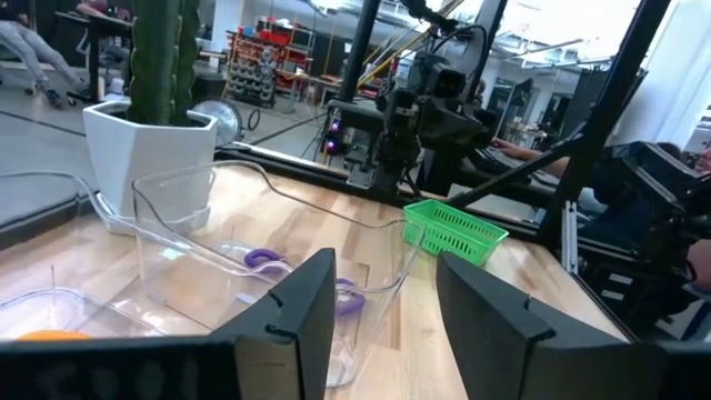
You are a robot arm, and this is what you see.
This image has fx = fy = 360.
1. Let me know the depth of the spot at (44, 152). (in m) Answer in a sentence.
Relative to the camera, the spot at (44, 152) sits at a depth of 2.119 m.
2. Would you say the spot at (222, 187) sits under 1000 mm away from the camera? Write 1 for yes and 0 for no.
1
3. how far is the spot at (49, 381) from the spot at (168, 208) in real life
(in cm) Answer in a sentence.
The straight-line distance between the spot at (168, 208) and the spot at (49, 381) is 42.8 cm.
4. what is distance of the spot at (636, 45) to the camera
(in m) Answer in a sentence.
From the lens, the spot at (636, 45) is about 0.577 m away.
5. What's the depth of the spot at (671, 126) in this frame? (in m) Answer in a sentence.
The camera is separated from the spot at (671, 126) by 2.477 m.
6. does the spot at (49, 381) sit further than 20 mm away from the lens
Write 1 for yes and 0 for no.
1
